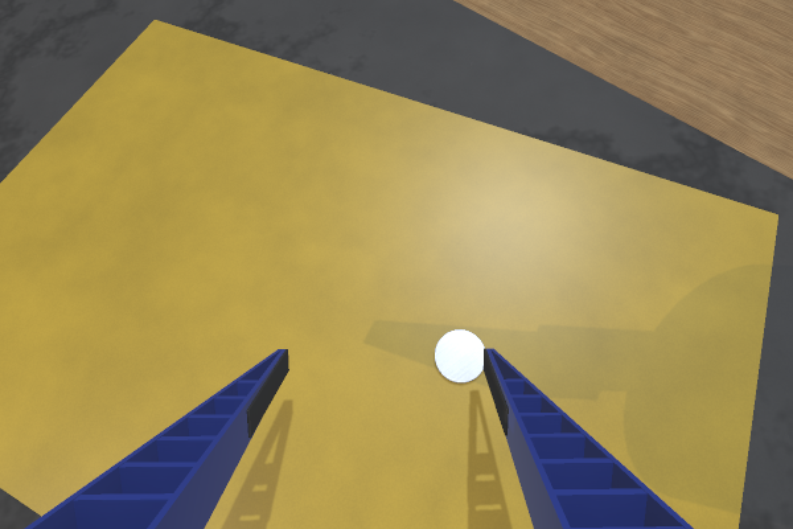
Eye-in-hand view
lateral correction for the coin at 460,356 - right
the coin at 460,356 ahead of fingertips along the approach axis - 2.3 cm
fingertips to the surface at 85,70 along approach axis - 14.7 cm
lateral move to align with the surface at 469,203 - 4.1 cm right
